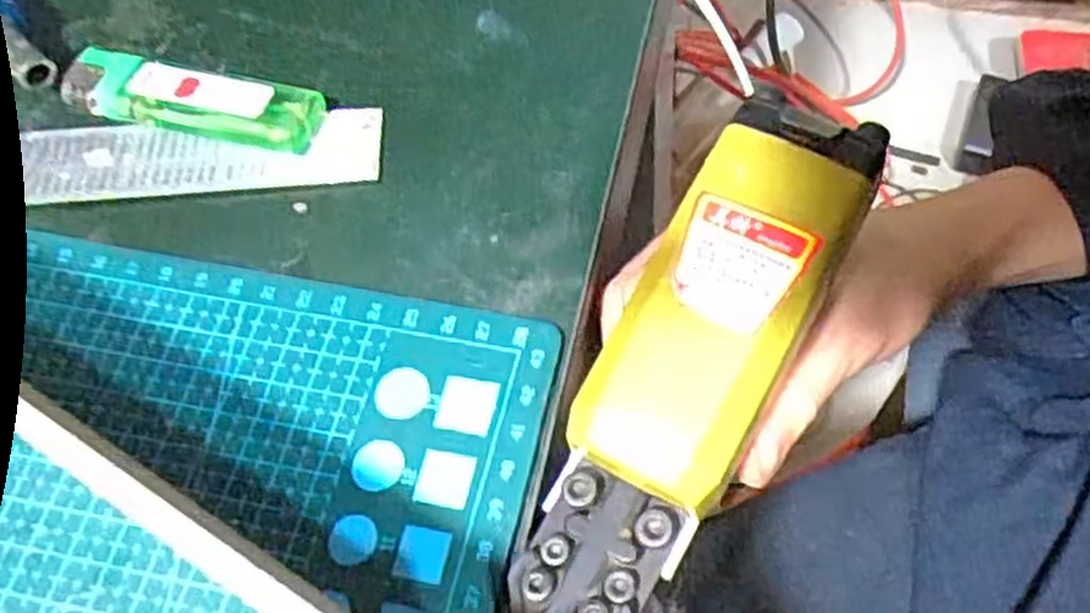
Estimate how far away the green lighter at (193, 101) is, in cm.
26.9
